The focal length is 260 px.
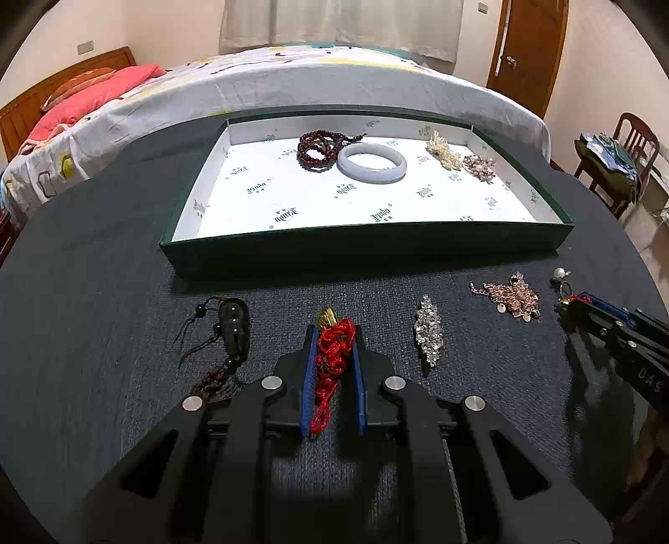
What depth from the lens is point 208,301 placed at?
14.0cm

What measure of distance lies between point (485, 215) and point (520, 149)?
0.40 meters

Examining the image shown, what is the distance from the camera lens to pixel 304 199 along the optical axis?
201mm

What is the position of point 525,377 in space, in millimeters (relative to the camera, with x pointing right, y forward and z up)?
(116, 115, -65)

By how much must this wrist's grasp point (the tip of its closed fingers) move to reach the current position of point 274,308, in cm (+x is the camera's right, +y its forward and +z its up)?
(-3.3, 1.0, 1.4)

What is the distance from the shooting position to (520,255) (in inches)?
7.01

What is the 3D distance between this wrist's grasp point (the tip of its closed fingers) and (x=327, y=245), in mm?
49

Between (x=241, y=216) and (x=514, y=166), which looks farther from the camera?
(x=514, y=166)

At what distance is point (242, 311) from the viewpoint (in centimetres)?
12.7

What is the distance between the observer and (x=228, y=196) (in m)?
0.20

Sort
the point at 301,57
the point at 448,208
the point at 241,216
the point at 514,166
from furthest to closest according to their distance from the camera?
1. the point at 301,57
2. the point at 514,166
3. the point at 448,208
4. the point at 241,216

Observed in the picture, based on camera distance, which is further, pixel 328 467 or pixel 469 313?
pixel 469 313

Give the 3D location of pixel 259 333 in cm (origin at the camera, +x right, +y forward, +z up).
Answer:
(-4.0, 13.1, -3.4)

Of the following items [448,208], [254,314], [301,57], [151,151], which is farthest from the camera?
[301,57]

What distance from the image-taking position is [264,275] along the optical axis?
15.2 cm

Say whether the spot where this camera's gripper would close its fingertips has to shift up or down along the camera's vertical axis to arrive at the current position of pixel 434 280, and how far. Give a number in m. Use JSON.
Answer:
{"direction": "up", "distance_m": 0.028}

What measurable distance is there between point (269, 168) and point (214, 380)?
0.20 metres

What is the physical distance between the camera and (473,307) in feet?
0.48

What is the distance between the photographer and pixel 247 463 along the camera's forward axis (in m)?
0.04

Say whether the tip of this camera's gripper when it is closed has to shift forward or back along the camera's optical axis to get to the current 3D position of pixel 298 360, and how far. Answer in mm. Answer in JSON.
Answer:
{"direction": "back", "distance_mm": 41}

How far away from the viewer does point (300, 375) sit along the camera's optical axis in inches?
3.19

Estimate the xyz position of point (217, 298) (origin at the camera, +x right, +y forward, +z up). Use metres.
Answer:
(-0.070, 0.142, -0.017)

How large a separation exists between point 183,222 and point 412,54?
1981 millimetres

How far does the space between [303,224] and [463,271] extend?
118 millimetres

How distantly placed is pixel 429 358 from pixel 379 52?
1718 mm

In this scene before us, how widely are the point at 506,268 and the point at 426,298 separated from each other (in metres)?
0.09

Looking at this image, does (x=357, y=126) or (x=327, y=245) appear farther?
(x=357, y=126)
